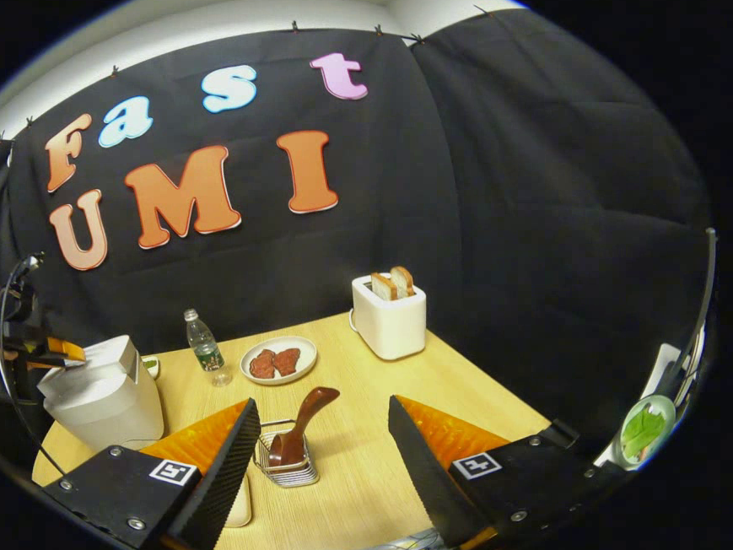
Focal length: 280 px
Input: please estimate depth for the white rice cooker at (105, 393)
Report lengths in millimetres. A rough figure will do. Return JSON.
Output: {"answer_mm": 233}
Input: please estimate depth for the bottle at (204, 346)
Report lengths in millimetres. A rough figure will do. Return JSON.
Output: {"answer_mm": 507}
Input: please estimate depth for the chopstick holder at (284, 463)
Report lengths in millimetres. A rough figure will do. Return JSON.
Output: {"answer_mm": 258}
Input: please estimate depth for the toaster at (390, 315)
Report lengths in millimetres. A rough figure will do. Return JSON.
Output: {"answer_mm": 560}
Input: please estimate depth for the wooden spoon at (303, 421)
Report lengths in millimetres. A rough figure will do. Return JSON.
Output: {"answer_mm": 278}
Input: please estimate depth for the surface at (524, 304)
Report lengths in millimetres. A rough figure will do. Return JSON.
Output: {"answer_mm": 811}
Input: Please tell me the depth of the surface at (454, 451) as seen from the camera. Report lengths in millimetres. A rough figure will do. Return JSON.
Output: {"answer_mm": 81}
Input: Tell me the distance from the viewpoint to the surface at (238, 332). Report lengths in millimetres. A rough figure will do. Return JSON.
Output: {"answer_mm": 857}
